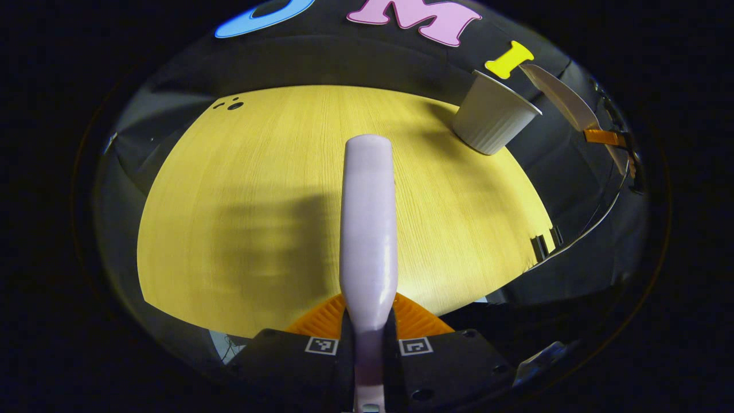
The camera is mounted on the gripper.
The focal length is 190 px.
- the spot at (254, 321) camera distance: 0.16 meters.
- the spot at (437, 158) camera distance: 0.40 meters.
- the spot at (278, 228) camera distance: 0.24 meters.
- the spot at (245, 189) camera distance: 0.26 meters.
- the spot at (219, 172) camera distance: 0.26 meters.
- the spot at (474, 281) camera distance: 0.26 meters.
